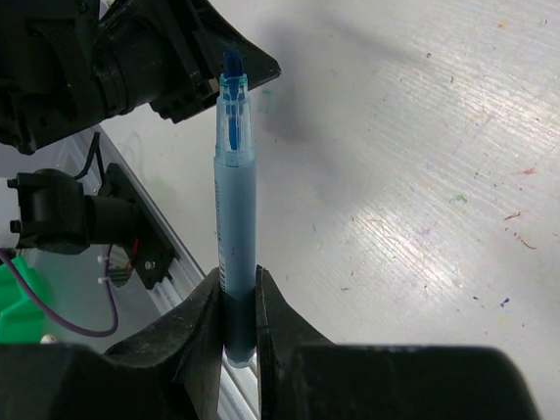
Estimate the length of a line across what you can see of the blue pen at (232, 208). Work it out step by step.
True size ≈ 1.1 cm
Opposite edges: (216, 208), (256, 208)
Size in the image = 256 - 216 = 40 px
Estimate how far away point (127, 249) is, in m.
0.513
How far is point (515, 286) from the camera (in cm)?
22.7
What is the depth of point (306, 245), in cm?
33.3
